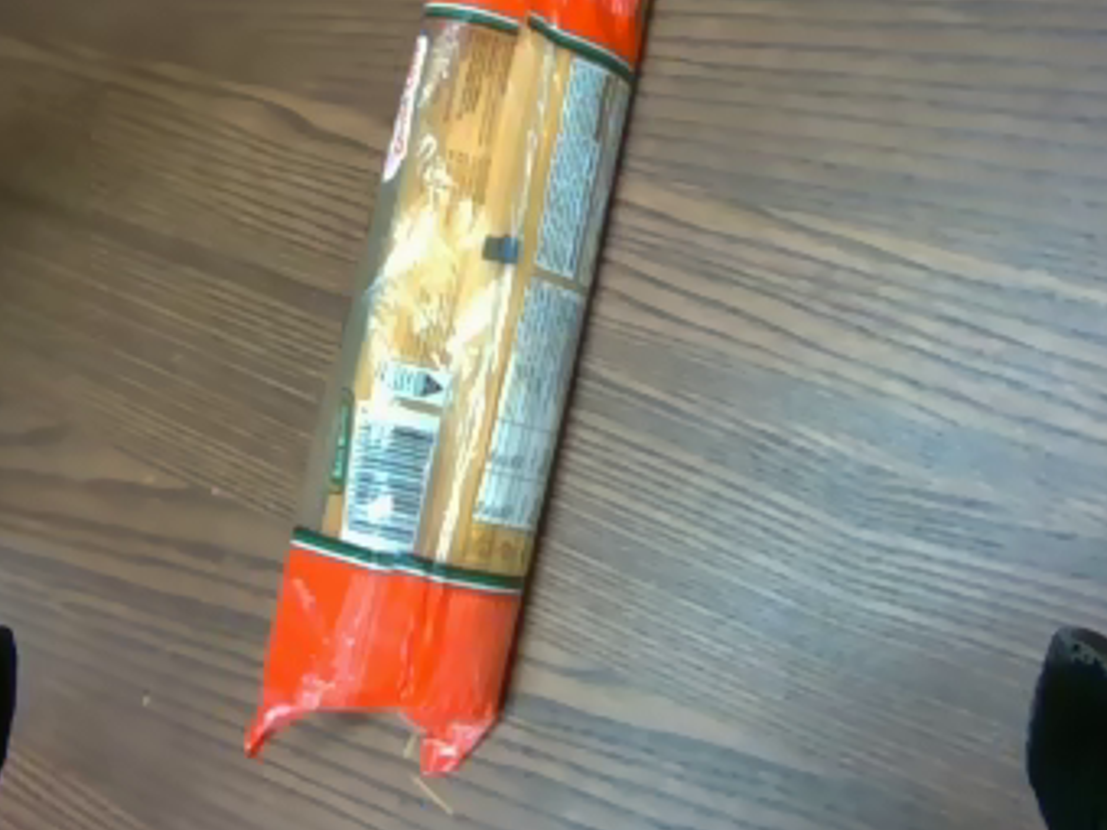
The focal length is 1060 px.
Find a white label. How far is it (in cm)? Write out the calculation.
Position in the image: (548, 323)
Edge pixels: (503, 527), (559, 289)
Size in the image = √((559 - 503)² + (527 - 289)²) = 244 px
Real size ≈ 8.1 cm
Distance from the camera = focal length · real size / size in the image = 1060 · 8.1 / 244 = 35.2 cm
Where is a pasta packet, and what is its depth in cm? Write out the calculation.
Position in the image: (463, 333)
Edge pixels: (357, 300), (577, 347)
Size in the image = √((577 - 357)² + (347 - 300)²) = 225 px
Real size ≈ 7.6 cm
Distance from the camera = focal length · real size / size in the image = 1060 · 7.6 / 225 = 35.8 cm
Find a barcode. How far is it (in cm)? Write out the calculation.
Position in the image: (398, 434)
Edge pixels: (372, 549), (400, 411)
Size in the image = √((400 - 372)² + (549 - 411)²) = 141 px
Real size ≈ 4.3 cm
Distance from the camera = focal length · real size / size in the image = 1060 · 4.3 / 141 = 32.3 cm
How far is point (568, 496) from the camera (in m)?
0.364
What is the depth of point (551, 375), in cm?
35.6
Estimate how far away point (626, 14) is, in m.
0.377
